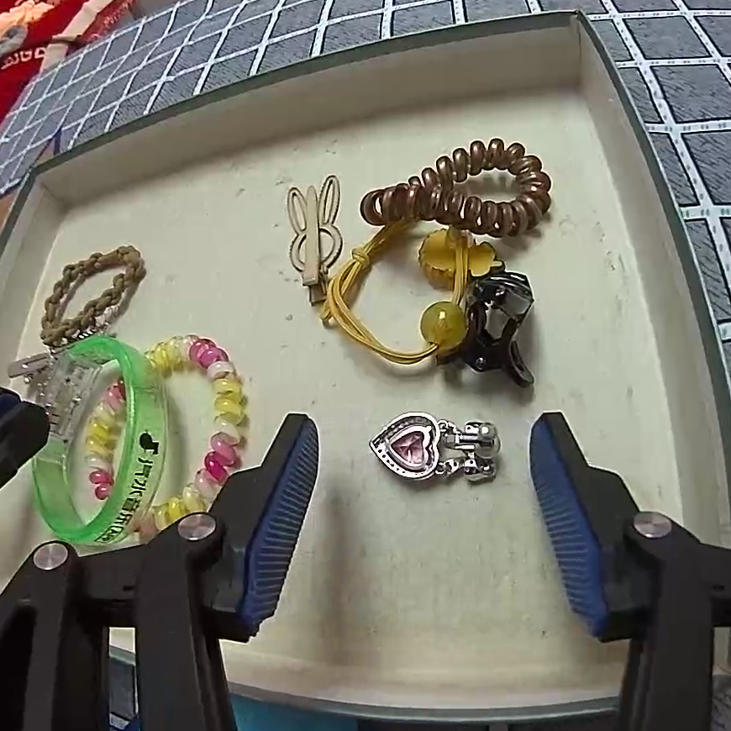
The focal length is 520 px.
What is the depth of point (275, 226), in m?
0.191
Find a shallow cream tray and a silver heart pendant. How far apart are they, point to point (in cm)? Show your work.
Shallow cream tray: at (418, 601), depth ~ 11.9 cm
Silver heart pendant: at (409, 442), depth ~ 13.6 cm
Gap across the image ~ 4.0 cm
Depth gap = 13.6 - 11.9 = 1.7 cm
Distance = sqrt(gap across the image**2 + depth gap**2) = sqrt(4.0**2 + 1.7**2) = 4.3 cm
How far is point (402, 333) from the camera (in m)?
0.156
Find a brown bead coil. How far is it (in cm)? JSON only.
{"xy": [433, 195], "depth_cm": 15.8}
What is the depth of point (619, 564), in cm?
6.9
